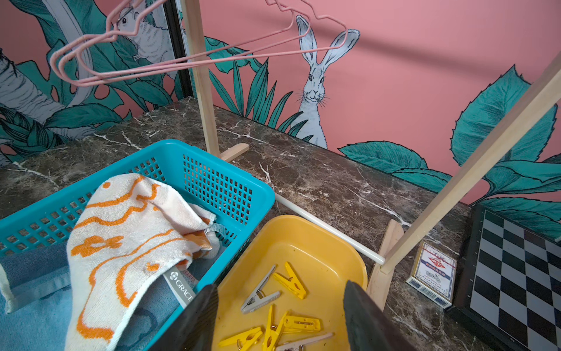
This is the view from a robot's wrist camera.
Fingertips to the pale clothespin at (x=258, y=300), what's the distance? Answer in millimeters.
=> The Euclidean distance from the gripper fingertips to the pale clothespin at (x=258, y=300) is 226 mm.
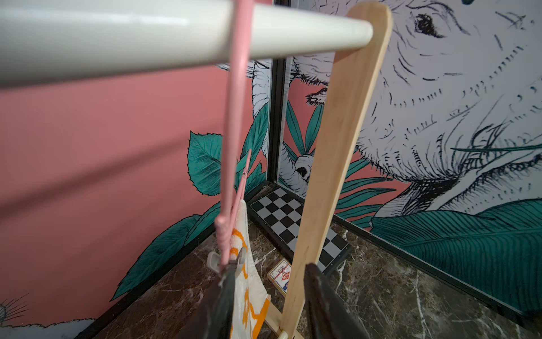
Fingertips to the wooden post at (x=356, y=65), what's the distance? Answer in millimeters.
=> The Euclidean distance from the gripper fingertips to the wooden post at (x=356, y=65) is 123 mm.
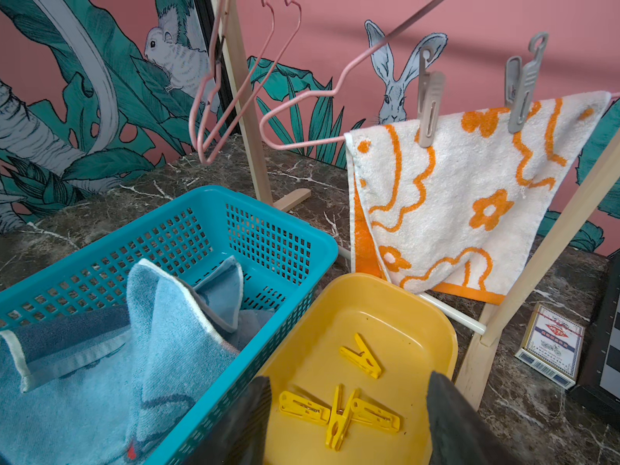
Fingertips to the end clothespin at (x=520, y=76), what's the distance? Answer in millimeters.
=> The Euclidean distance from the gripper fingertips to the end clothespin at (x=520, y=76) is 250 mm.
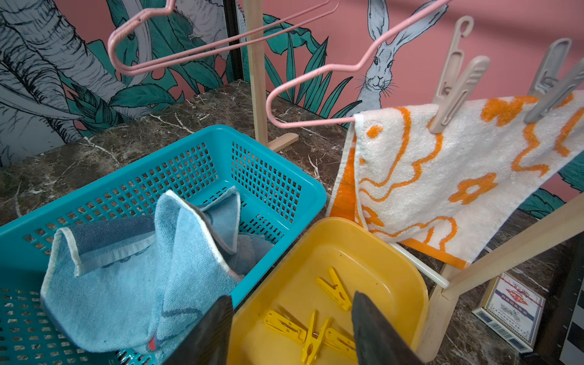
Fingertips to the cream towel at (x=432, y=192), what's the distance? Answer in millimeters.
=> The Euclidean distance from the gripper fingertips to the cream towel at (x=432, y=192) is 219 mm.
